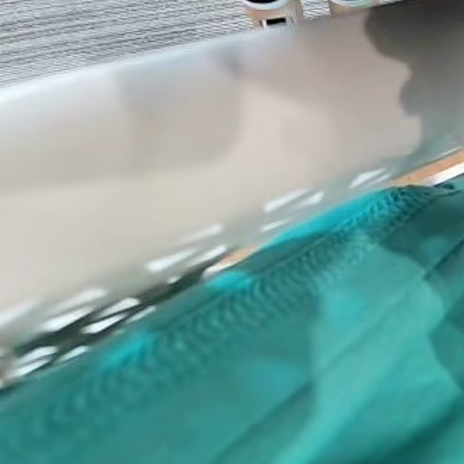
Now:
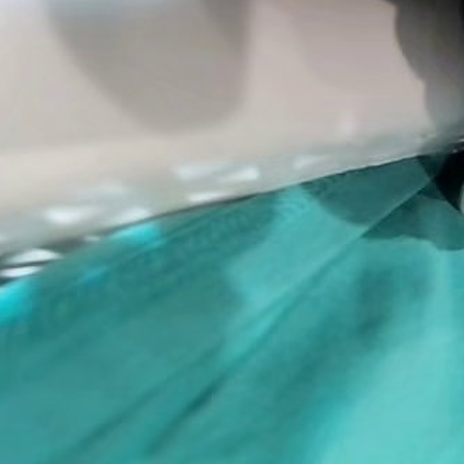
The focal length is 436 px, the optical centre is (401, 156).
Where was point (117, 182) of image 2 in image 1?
moved
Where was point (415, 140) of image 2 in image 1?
moved
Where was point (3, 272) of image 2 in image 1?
on the gripper
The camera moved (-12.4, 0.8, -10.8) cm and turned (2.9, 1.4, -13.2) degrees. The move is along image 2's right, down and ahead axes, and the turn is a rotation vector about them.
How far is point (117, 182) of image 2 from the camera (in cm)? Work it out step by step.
Match in image 1: it moved, so can't triangulate
Depth ≈ 6.7 cm
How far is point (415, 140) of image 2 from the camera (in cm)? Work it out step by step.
Match in image 1: it moved, so can't triangulate
Depth ≈ 8.7 cm
